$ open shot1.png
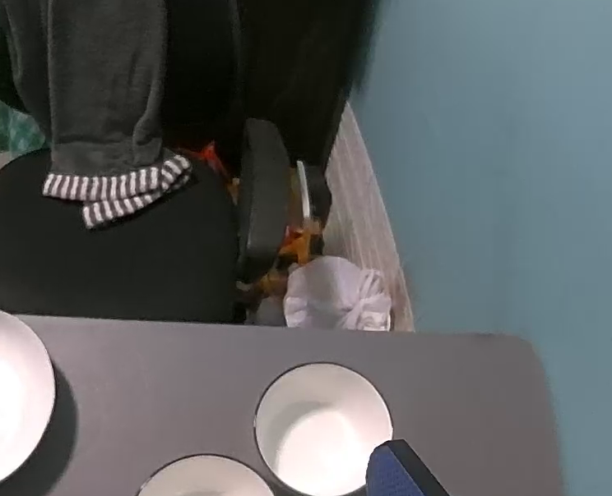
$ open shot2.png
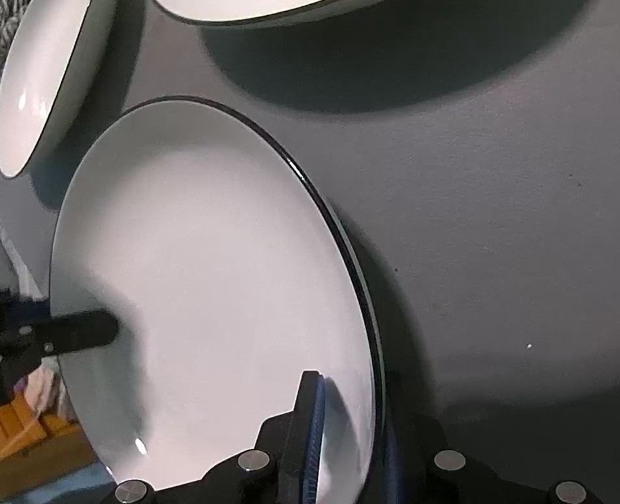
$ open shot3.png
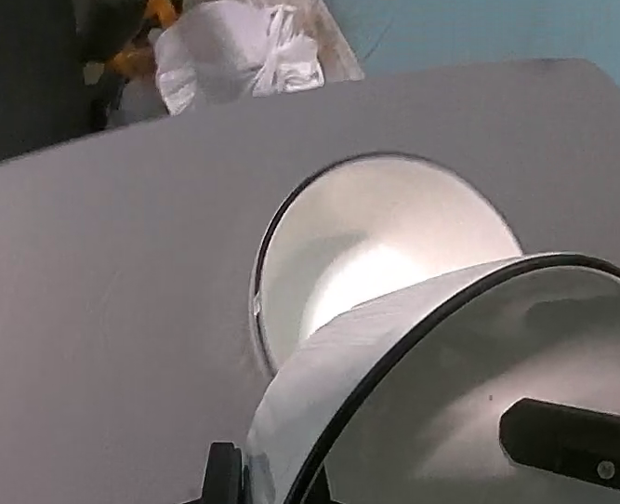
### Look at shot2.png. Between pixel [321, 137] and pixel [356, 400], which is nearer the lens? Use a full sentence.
Between pixel [356, 400] and pixel [321, 137], the lens is nearest to pixel [356, 400].

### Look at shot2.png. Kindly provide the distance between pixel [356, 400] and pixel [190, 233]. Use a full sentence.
Taking depth into account, pixel [356, 400] and pixel [190, 233] are 3.2 in apart.

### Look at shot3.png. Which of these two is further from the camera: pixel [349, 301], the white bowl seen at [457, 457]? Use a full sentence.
Of the pair pixel [349, 301] and the white bowl seen at [457, 457], the one farther out is pixel [349, 301].

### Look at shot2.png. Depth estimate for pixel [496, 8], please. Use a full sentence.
The distance between the lens and pixel [496, 8] is 3.8 in.

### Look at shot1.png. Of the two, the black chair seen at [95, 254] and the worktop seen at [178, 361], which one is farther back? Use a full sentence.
Given the black chair seen at [95, 254] and the worktop seen at [178, 361], the farther one from the lens is the black chair.

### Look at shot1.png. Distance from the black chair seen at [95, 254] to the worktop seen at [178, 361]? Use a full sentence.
The distance of the worktop seen at [178, 361] from the black chair seen at [95, 254] is about 14.9 in.

